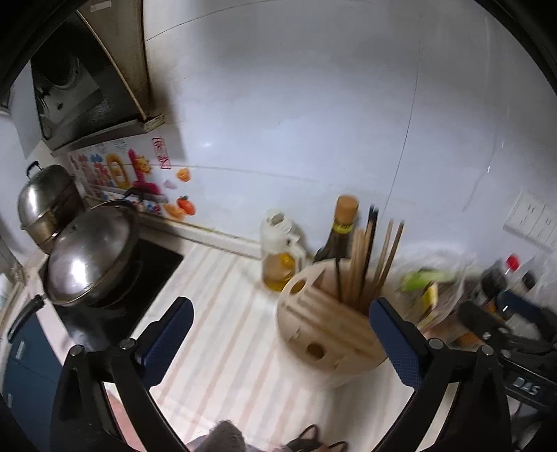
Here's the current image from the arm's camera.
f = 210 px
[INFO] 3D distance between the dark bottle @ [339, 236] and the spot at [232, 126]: 242 millimeters.
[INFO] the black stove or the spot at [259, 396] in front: The spot at [259, 396].
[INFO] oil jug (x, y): [279, 254]
